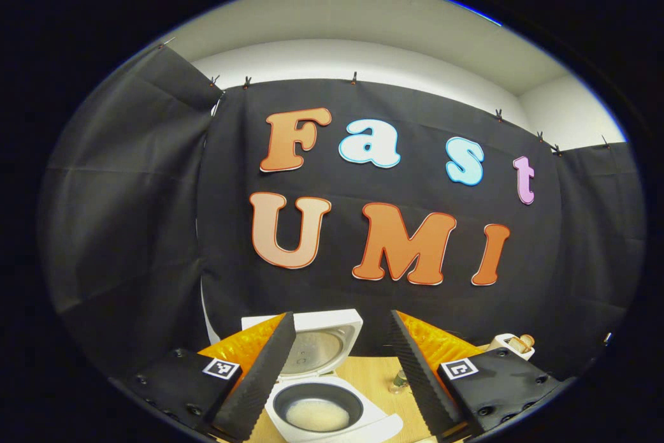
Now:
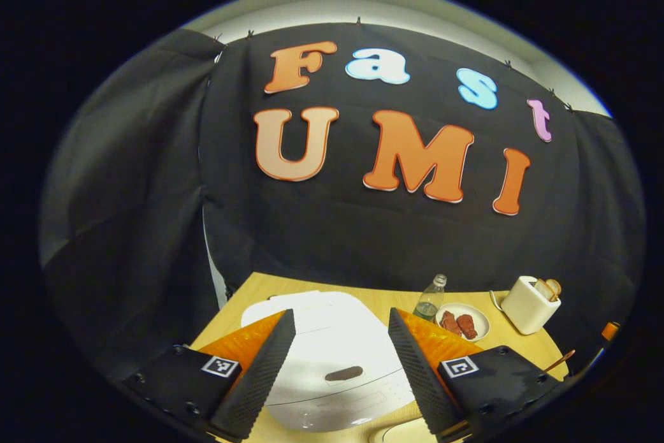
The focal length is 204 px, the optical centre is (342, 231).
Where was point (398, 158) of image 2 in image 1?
[384, 251]
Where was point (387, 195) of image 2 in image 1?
[373, 283]
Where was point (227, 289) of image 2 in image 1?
hidden
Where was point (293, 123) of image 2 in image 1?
[288, 211]
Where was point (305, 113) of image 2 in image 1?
[299, 202]
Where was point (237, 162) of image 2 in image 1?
[233, 239]
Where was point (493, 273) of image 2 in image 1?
[470, 338]
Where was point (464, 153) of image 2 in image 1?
[446, 239]
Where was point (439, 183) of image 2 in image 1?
[421, 270]
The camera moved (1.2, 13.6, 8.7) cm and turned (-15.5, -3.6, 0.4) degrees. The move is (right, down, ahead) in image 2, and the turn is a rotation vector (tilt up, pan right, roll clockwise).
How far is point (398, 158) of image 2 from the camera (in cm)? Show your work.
Same point in image 1: (384, 251)
Lens distortion: too large to triangulate
Depth by eye ≈ 55.3 cm
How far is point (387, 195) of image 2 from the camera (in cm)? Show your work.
Same point in image 1: (373, 283)
Lens distortion: too large to triangulate
Depth by eye ≈ 60.3 cm
